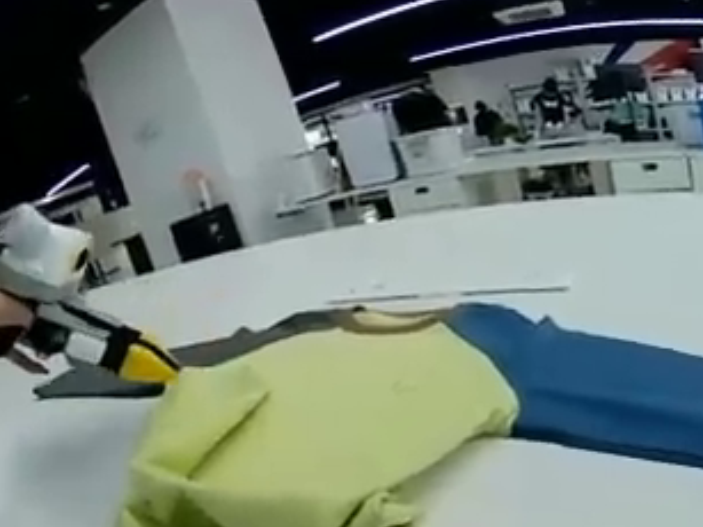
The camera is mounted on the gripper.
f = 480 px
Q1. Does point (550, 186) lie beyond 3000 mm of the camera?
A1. yes

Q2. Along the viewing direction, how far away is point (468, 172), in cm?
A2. 240.8 cm

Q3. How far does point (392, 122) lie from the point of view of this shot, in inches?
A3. 104.9 in

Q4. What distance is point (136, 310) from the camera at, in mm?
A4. 958 mm

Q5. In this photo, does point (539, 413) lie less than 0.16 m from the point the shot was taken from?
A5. no

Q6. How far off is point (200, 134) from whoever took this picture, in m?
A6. 2.880 m

